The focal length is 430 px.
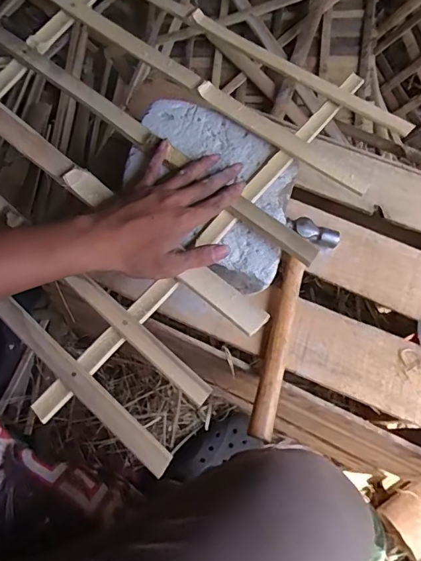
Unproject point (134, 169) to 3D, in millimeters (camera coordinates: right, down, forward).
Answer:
(-89, -129, 487)

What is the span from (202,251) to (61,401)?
19.2cm

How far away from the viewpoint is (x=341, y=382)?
53.1cm

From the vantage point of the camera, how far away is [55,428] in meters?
0.745

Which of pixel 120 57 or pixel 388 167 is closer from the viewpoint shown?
pixel 388 167

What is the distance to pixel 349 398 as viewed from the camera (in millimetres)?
530

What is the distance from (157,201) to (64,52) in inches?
31.26

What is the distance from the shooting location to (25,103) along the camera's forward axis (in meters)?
0.894

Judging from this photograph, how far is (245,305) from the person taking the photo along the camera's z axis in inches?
17.13

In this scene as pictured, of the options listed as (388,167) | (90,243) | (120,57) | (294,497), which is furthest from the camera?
(120,57)

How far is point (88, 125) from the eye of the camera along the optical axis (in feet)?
3.191

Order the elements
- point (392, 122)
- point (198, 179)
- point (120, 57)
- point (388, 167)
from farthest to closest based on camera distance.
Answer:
1. point (120, 57)
2. point (388, 167)
3. point (392, 122)
4. point (198, 179)

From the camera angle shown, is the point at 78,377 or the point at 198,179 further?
the point at 198,179

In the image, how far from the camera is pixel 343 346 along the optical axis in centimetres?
54.8

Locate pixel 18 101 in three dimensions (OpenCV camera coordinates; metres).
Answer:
(-0.420, -0.395, 0.881)

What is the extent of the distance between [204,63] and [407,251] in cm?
67.6

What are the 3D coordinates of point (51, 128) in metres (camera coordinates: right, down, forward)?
(-0.373, -0.359, 0.958)

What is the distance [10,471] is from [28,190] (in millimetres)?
594

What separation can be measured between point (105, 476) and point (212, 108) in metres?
0.487

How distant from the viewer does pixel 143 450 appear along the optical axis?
0.380 m

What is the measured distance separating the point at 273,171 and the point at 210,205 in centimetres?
9.6

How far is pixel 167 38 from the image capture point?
95.1 centimetres

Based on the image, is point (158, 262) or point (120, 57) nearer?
point (158, 262)
